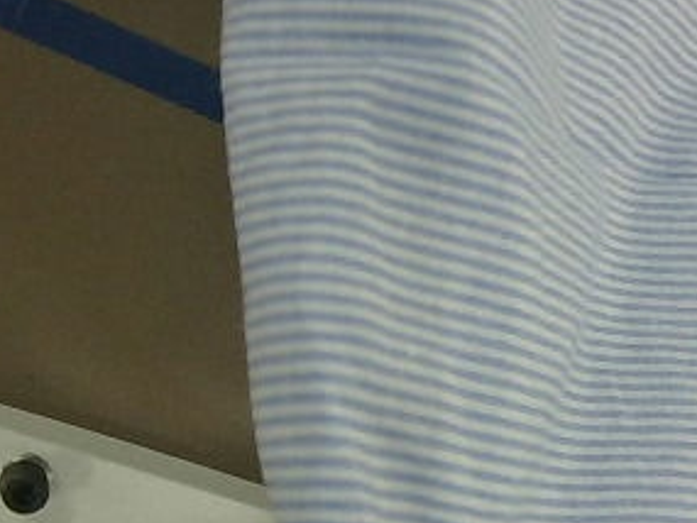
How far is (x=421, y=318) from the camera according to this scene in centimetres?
15.8

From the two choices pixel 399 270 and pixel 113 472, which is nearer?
pixel 399 270

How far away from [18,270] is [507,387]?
0.13 metres

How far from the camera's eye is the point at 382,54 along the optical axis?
0.16 meters

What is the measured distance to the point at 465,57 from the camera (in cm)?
16.2

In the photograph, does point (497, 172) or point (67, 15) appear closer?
point (497, 172)

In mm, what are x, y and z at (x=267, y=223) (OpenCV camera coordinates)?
(-11, -5, 153)

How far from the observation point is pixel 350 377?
151mm

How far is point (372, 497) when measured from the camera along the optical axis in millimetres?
150

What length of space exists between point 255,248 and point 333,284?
0.038 feet

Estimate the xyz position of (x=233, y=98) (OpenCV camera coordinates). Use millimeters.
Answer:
(-16, -22, 158)

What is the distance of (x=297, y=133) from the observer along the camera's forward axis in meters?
0.16

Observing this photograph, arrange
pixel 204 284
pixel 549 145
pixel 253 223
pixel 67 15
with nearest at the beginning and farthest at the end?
pixel 253 223, pixel 549 145, pixel 67 15, pixel 204 284

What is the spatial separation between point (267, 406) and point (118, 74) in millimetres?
122

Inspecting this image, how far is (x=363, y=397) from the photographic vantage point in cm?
15.2

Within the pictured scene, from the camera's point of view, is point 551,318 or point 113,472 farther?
point 113,472

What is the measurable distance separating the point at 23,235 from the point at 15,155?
18mm

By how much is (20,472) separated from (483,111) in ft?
0.51

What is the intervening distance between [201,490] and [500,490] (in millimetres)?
127

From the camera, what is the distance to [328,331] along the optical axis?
5.94 inches

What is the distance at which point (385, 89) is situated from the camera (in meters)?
0.16

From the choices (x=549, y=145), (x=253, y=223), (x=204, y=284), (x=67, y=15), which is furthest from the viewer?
(x=204, y=284)

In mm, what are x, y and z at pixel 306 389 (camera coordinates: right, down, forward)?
(-5, 17, 149)
